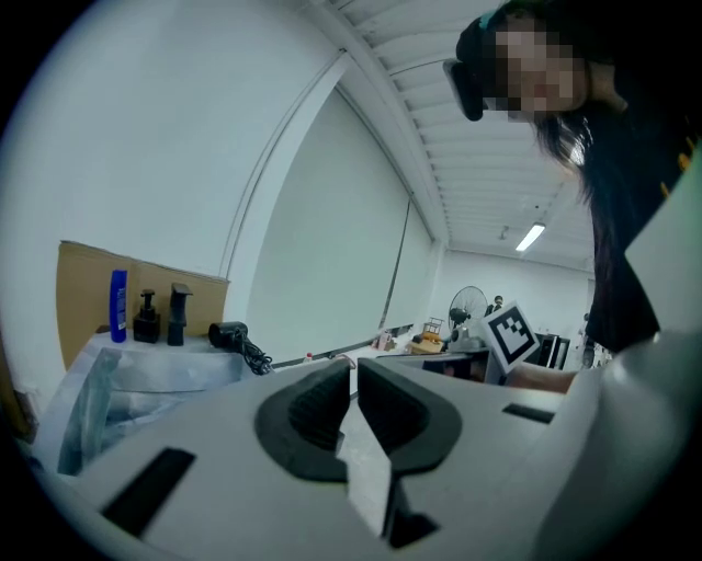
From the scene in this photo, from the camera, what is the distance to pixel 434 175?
1.99 m

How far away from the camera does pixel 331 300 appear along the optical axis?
1.24 metres

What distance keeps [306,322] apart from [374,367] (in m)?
1.06

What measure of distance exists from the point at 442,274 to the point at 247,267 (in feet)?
12.98

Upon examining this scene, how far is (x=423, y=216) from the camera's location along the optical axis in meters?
2.66

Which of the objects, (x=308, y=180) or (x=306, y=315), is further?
(x=306, y=315)

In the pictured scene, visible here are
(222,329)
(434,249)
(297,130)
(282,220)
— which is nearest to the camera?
(222,329)

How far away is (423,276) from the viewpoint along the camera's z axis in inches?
127.74

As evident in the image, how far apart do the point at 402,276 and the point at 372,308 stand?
0.80 m

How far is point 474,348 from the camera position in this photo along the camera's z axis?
16.0 cm

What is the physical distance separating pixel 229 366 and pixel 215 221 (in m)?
0.47

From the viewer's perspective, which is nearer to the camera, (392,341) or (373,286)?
(373,286)

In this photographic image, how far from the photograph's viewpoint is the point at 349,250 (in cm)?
130.7

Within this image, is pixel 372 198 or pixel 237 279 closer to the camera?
pixel 237 279

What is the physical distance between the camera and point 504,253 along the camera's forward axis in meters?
3.00

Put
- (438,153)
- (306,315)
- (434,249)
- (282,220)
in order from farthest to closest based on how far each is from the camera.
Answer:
(434,249) → (438,153) → (306,315) → (282,220)

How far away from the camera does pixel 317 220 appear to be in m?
1.01

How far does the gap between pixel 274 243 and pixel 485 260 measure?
4.33 m

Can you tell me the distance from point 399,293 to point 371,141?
1.88 metres

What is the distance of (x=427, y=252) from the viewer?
318.9 cm

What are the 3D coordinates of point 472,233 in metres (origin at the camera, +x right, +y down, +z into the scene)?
(2.655, -0.987, 3.121)

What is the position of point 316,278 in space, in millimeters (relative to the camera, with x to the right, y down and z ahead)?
(-235, 2, 1087)

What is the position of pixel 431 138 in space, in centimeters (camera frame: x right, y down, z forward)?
(89.2, -156.8, 141.4)
